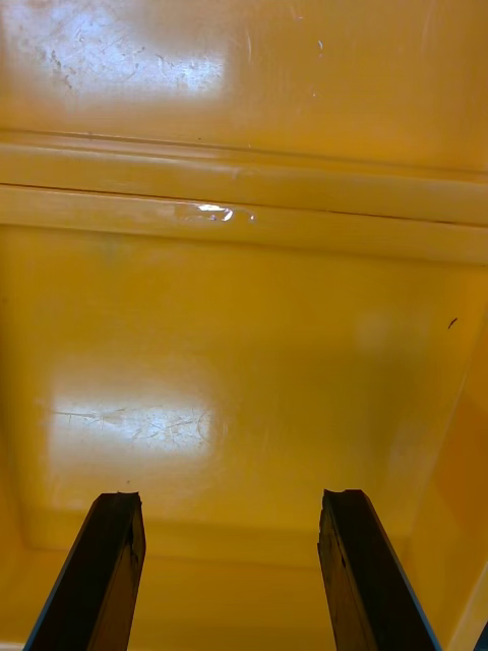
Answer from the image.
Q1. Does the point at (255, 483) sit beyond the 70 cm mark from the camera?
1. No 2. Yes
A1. 1

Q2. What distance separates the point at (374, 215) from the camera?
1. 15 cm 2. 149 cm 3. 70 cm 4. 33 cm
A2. 1

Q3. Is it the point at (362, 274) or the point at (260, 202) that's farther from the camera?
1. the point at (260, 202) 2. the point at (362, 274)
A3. 2

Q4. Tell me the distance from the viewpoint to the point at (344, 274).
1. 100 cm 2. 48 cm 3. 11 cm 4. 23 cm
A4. 4

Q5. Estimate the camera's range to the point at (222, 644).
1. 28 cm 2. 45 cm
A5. 1

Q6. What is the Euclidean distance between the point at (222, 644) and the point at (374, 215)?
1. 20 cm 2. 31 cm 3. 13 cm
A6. 2

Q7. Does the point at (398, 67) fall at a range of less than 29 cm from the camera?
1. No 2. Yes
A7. 2

